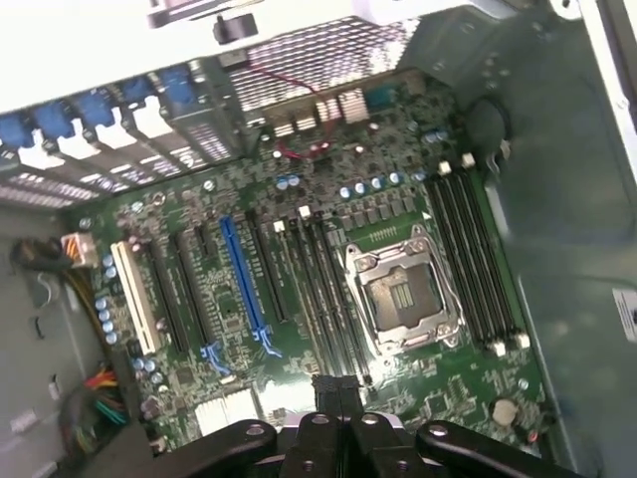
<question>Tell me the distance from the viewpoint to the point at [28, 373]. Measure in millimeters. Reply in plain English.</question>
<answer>Looking through the camera, the point at [28, 373] is about 227 millimeters away.</answer>
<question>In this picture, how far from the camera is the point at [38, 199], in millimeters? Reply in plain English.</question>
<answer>From the lens, the point at [38, 199] is about 259 millimeters away.</answer>
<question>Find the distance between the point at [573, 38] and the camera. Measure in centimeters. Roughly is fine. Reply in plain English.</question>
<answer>The estimated depth of the point at [573, 38] from the camera is 18 centimeters.</answer>
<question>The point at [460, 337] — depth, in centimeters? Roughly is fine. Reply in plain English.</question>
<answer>Measured from the camera, the point at [460, 337] is 32 centimeters away.</answer>
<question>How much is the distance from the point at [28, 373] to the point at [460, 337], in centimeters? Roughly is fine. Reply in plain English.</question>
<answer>The real-world distance between the point at [28, 373] and the point at [460, 337] is approximately 30 centimeters.</answer>
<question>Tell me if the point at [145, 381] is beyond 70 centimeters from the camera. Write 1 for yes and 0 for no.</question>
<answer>0</answer>
